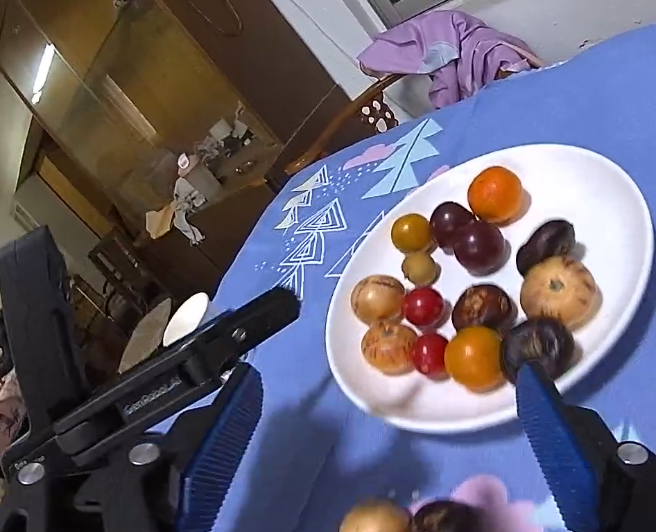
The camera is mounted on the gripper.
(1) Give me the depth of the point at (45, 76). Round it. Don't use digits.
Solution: Five feet.
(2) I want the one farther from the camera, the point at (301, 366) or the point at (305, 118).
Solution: The point at (305, 118).
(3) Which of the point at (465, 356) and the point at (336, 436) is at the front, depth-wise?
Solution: The point at (465, 356).
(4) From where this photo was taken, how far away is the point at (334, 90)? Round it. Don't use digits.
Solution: Five feet.
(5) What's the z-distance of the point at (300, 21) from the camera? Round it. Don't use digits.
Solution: Four feet.
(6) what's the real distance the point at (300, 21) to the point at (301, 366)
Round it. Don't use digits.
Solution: Four feet.
